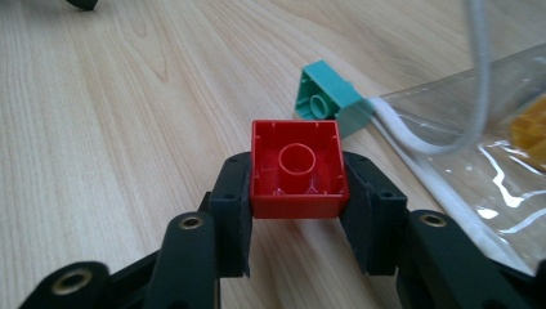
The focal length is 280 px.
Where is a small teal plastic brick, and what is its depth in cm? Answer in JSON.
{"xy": [329, 99], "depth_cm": 13.8}
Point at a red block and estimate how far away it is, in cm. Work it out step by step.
Pixel: (298, 182)
Endpoints: (299, 121), (299, 218)
Span in the image = 218 - 121 = 97 px
Physical span: about 3.3 cm
Distance from the camera = focal length * physical span / span in the image = 280 * 3.3 / 97 = 9.5 cm
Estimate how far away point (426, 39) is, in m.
0.214
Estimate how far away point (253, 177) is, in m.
0.090
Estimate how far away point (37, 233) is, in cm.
11.8
